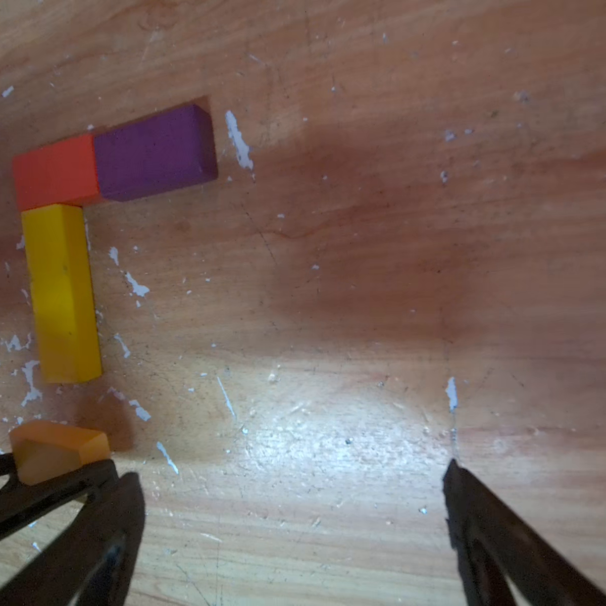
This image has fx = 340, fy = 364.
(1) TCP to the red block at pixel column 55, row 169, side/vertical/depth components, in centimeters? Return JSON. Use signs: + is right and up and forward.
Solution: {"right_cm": -12.8, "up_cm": 6.3, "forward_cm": 12.4}
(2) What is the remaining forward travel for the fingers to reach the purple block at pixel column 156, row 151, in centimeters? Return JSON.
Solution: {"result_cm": 10.7}
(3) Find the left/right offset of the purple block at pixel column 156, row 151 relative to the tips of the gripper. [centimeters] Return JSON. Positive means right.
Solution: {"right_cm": -6.6}
